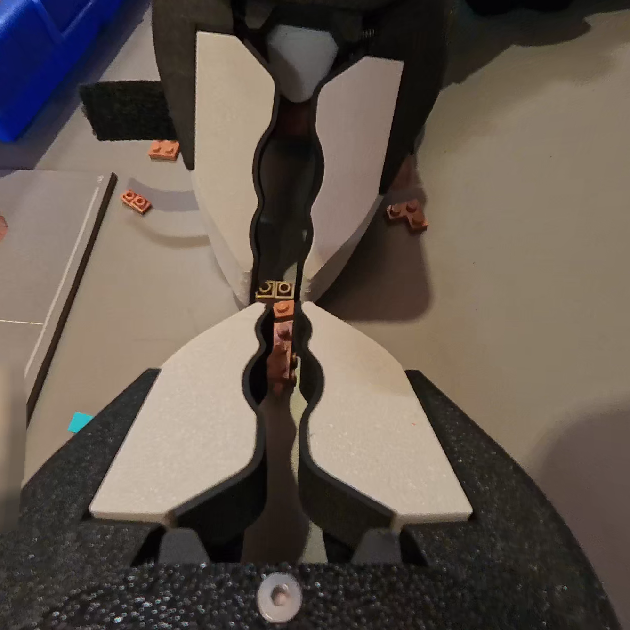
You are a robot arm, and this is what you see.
quick check: the blue bin at (x=38, y=48) or the small orange-brown brick at (x=283, y=310) closer to cam?

The small orange-brown brick

Relative to the camera, is the spot at (x=546, y=107) nearer than the spot at (x=283, y=299)?

No

How far away does the spot at (x=103, y=290) sit from the point where this was shot in cm?

18.0 cm

The spot at (x=399, y=397) or the spot at (x=263, y=173), farther from camera?

The spot at (x=263, y=173)

Would the spot at (x=359, y=457) be more than 10 cm from the camera in this shot?

No

How far is the spot at (x=441, y=37) from me, looking through this camera in cm?

13.0 cm

Distance, the small orange-brown brick at (x=283, y=310) to the blue bin at (x=38, y=48) in cm?

20.9 cm

